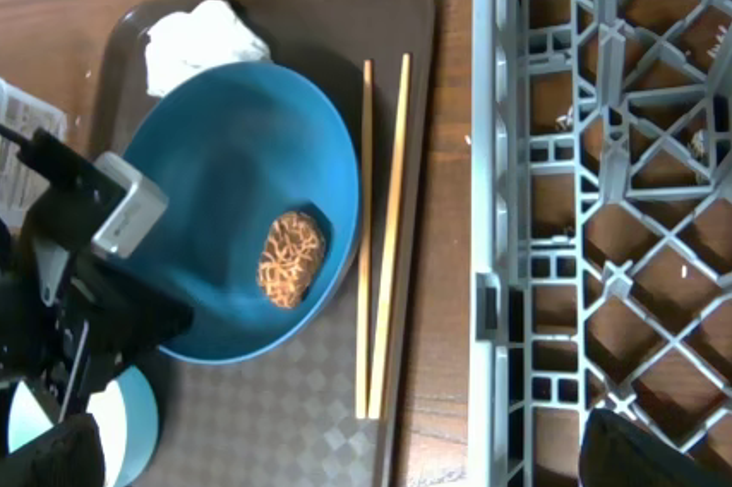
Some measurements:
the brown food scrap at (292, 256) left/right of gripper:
left
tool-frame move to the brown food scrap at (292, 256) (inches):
1 to the left, 3 down, 10 forward
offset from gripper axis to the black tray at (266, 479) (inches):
2 to the left, 9 down
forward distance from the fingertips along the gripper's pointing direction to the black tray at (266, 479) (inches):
8
